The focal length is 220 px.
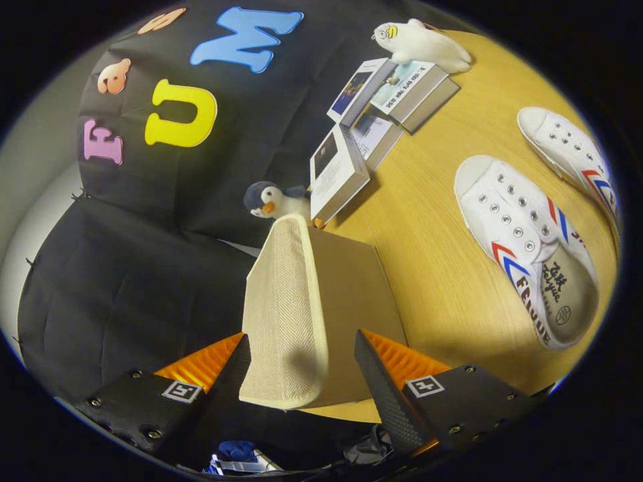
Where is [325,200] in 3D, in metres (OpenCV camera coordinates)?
(0.010, -0.095, 0.442)

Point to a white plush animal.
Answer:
(421, 41)

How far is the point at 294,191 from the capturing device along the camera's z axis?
547mm

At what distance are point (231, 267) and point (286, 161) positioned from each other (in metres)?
0.635

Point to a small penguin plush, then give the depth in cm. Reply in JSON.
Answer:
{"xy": [268, 199], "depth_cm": 52.5}

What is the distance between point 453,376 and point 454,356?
16.9cm

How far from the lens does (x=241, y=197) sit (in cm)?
93.2

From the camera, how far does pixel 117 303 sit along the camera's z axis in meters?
0.586

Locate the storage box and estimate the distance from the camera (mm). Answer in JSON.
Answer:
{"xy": [358, 284], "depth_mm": 263}

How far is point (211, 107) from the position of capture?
58.3 cm

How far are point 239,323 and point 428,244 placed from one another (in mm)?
868

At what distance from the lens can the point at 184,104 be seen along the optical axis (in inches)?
21.37

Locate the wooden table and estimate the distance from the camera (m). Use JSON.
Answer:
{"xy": [427, 227], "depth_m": 0.289}

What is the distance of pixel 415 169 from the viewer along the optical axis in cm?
33.2

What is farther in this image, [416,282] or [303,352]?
[416,282]

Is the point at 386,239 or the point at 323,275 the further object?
the point at 386,239

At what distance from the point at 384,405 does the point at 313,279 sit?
16.0 centimetres

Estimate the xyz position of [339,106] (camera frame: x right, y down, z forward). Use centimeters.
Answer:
(5.5, -38.3, 44.7)

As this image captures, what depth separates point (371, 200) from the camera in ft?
1.394

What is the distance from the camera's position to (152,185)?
814 millimetres

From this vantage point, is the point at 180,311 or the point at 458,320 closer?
the point at 458,320
